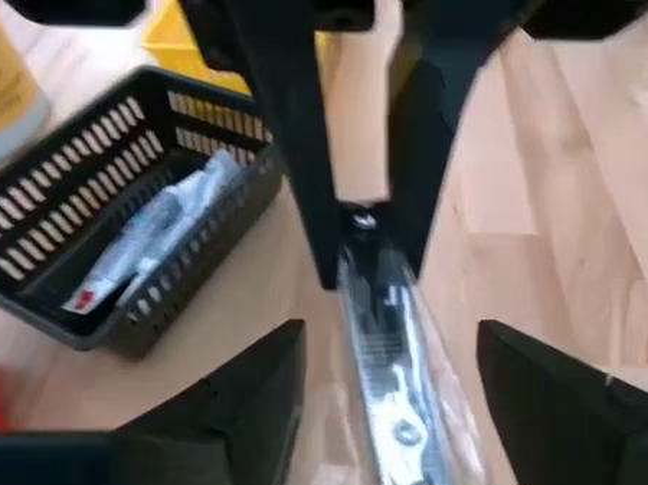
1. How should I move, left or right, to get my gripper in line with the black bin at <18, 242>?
left
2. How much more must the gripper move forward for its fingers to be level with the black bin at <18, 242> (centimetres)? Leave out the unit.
12.2
